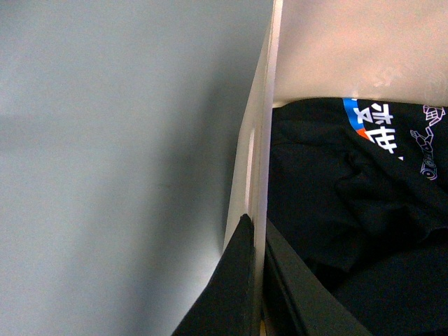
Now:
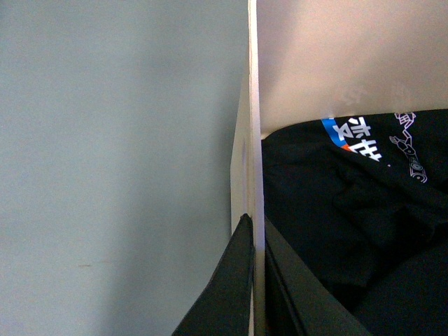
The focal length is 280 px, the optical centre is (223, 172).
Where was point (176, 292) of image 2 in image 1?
[166, 258]
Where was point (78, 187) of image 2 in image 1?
[58, 145]
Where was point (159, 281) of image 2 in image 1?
[148, 247]
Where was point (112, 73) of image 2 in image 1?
[93, 12]
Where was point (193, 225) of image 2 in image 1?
[184, 192]
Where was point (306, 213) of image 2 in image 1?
[306, 192]
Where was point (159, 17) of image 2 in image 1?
out of view
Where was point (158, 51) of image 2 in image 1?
out of view
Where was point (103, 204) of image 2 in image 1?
[88, 165]
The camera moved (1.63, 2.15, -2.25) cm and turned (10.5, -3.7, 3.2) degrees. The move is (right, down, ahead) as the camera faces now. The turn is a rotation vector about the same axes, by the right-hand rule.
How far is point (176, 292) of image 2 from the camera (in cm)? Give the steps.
Match in image 1: (166, 258)
Lens distortion: small
Without the rotation = (166, 258) rotated by (-10.5, 3.7, -3.2) degrees = (188, 320)
Parallax in y = 320 − 292 = 28 px
Pixels from centre = 320 − 172 = 148 px
Depth = (focal length × move down − pixels from centre × move ahead) ÷ parallax = (280 × 2.15 − 148 × (-2.25)) ÷ 28 = (602 − (-333)) ÷ 28 = 935 ÷ 28 = 33.4 cm
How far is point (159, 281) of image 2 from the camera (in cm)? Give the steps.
Match in image 1: (148, 247)
Lens distortion: small
Without the rotation = (148, 247) rotated by (-10.5, 3.7, -3.2) degrees = (169, 308)
Parallax in y = 308 − 281 = 27 px
Pixels from centre = 308 − 172 = 136 px
Depth = (focal length × move down − pixels from centre × move ahead) ÷ parallax = (280 × 2.15 − 136 × (-2.25)) ÷ 27 = (602 − (-306)) ÷ 27 = 908 ÷ 27 = 33.6 cm
